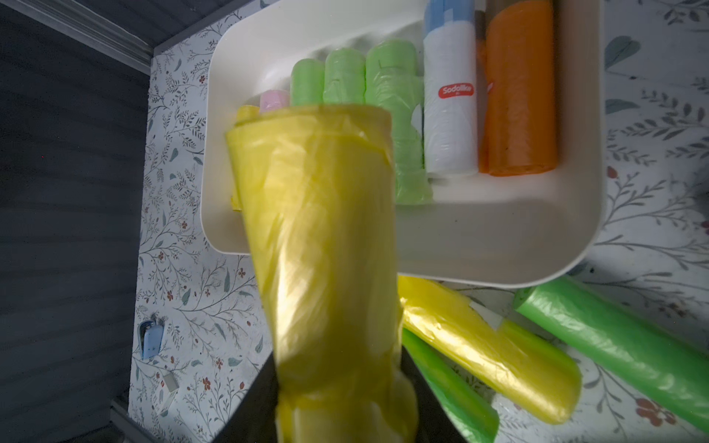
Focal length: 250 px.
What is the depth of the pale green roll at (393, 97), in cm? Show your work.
True span ≈ 14.3 cm
Edges: (389, 40), (403, 204)
Span in pixels = √((403 − 389)² + (204 − 40)²) = 165 px
Depth = focal length × true span ÷ span in pixels = 250 × 14.3 ÷ 165 = 21.7 cm
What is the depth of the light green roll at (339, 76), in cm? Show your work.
True span ≈ 4.3 cm
Edges: (324, 76), (365, 76)
Span in pixels = 365 − 324 = 41 px
Depth = focal length × true span ÷ span in pixels = 250 × 4.3 ÷ 41 = 26.2 cm
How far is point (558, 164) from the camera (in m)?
0.20
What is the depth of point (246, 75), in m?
0.33
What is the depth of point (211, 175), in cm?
30.9
